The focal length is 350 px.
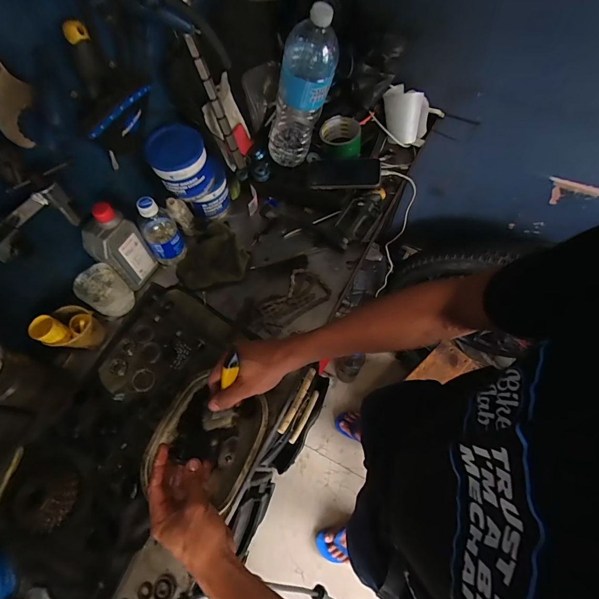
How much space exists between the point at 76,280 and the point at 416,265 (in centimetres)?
94.6

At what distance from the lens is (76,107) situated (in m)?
0.483

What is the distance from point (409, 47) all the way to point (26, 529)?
105.4 centimetres

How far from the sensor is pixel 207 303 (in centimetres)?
67.9

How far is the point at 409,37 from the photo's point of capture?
662 millimetres

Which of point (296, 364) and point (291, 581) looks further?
point (291, 581)

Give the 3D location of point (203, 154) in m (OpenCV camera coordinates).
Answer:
(-0.175, -0.264, 0.623)

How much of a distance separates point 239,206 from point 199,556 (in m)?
0.640

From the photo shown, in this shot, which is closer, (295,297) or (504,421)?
(504,421)

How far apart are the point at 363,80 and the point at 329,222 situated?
31.8 centimetres

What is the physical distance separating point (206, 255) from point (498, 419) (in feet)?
1.904

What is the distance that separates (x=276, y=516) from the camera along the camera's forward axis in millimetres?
1245

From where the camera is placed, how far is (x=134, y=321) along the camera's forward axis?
0.643 metres

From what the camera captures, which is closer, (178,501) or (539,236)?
(178,501)

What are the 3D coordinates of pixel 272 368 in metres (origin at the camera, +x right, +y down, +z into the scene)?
(-0.037, 0.094, 0.471)

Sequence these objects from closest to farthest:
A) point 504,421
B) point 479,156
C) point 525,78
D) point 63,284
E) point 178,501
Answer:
point 504,421 < point 178,501 < point 63,284 < point 525,78 < point 479,156

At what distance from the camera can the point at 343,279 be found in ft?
2.245

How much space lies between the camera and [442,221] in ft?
3.802

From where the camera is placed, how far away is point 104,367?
61.5 centimetres

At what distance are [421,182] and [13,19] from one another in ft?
3.104

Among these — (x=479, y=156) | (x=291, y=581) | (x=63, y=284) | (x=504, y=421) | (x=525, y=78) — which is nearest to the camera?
(x=504, y=421)

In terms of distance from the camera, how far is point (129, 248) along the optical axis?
2.006 feet

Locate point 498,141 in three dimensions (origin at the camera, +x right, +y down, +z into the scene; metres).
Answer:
(0.496, -0.395, 0.863)
